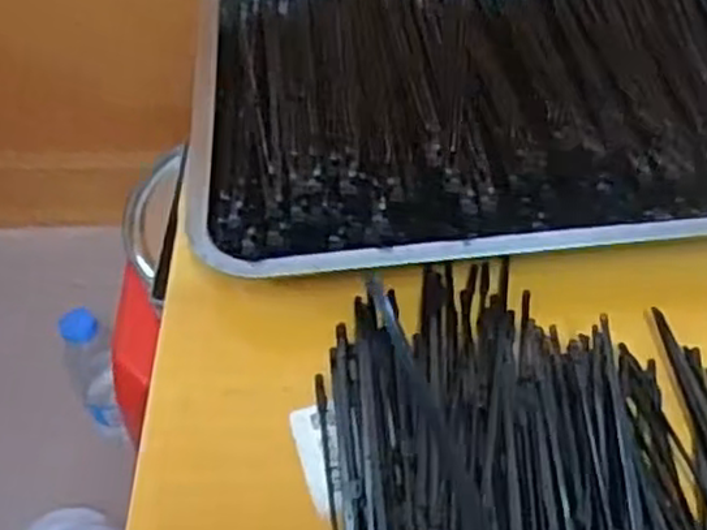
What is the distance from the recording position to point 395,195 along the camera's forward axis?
45.6 cm

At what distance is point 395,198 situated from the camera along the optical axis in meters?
0.46

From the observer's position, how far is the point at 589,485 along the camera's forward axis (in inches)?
15.03

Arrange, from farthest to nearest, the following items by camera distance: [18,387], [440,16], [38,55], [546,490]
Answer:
[18,387] → [38,55] → [440,16] → [546,490]

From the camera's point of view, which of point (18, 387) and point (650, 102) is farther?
point (18, 387)

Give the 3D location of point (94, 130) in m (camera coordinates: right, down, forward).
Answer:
(-0.294, -0.154, 1.093)

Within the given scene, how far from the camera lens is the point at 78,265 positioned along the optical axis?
1.32 metres

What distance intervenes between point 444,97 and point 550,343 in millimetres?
152

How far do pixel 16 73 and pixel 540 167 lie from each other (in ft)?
2.42

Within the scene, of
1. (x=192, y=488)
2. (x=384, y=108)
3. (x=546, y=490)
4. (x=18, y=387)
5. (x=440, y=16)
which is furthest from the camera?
(x=18, y=387)

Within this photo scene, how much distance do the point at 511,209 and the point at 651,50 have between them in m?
0.14

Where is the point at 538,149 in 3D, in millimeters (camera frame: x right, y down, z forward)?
(96, -60, 456)

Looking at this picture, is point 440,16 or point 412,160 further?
point 440,16

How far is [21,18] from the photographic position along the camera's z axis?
0.95 meters

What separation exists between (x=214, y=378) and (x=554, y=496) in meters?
0.19

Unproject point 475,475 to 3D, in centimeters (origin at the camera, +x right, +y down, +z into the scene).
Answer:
(5.6, 9.6, 40.1)

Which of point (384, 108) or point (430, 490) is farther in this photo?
point (384, 108)

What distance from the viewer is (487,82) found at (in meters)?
0.50

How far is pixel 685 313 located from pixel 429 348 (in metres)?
0.14

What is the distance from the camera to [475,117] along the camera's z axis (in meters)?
0.48

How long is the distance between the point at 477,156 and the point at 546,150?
0.118ft

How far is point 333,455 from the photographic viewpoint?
1.427 ft

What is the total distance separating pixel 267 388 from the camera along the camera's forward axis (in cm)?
47.5
